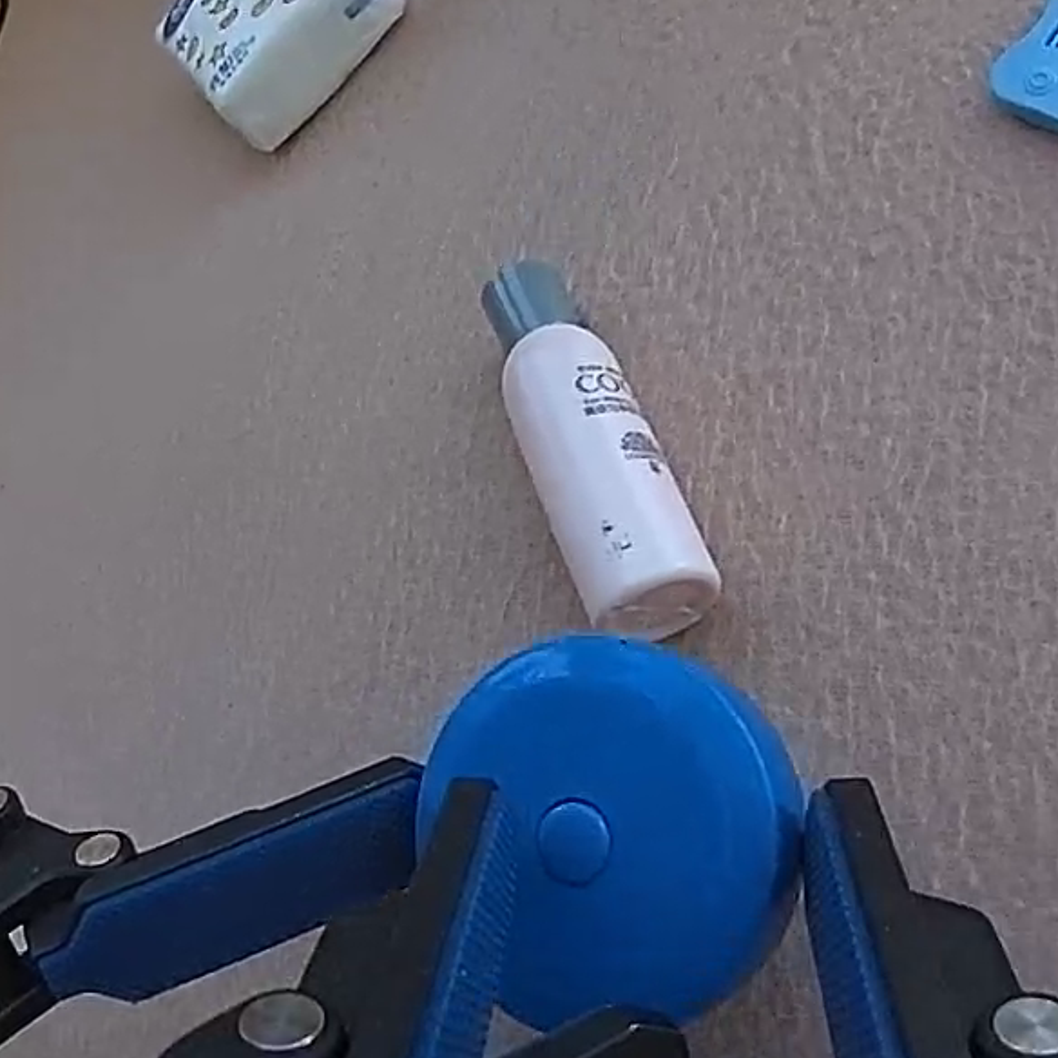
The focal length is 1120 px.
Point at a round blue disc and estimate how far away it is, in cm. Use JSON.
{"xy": [644, 783], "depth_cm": 11.1}
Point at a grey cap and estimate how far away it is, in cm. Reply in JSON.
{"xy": [522, 301], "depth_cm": 18.8}
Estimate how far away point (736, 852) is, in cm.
10.8
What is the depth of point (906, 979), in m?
0.080
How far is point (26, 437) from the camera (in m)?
0.287
